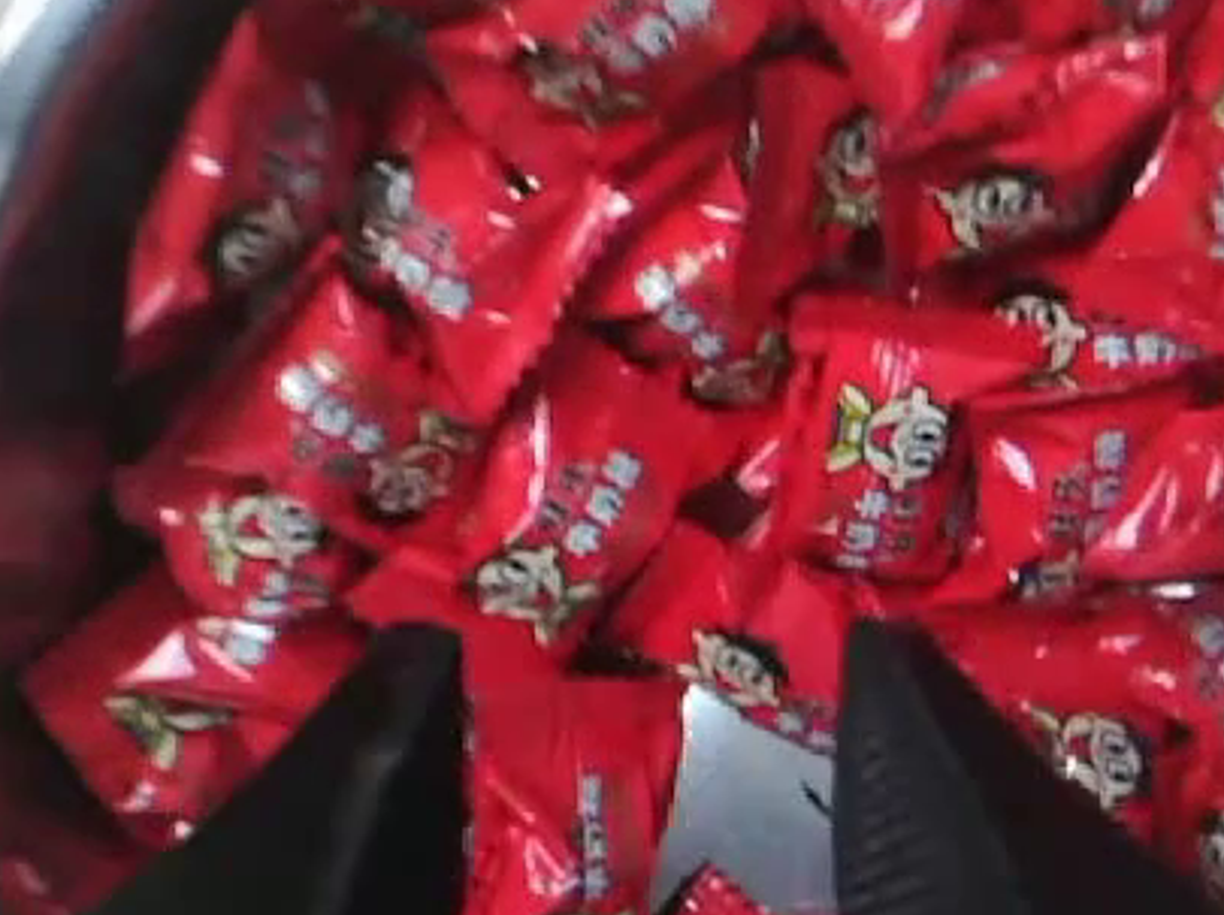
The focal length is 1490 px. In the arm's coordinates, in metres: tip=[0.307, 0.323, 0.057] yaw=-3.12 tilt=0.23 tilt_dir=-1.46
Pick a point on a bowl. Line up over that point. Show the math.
Bowl: at (744, 810)
Going straight down, the gripper lands at: (658, 541)
Offset right in the image ~ 0.012 m
Offset up in the image ~ -0.038 m
Image right, in the arm's axes = (cos(yaw), sin(yaw)) = (cos(-3.12), sin(-3.12)) = (-1.000, -0.022)
Image up, in the arm's axes = (-sin(yaw), cos(yaw)) = (0.022, -1.000)
Move = offset right * image right + offset up * image up = 0.012 * (-1.000, -0.022) + (-0.038) * (0.022, -1.000) = (-0.013, 0.038) m
New position = tip + move = (0.307, 0.323) + (-0.013, 0.038) = (0.294, 0.361) m
Length of the move = sqrt((-0.013)**2 + 0.038**2) = 0.040 m
Already lined up (within 0.02 m)? 0.040 >= 0.02, so no
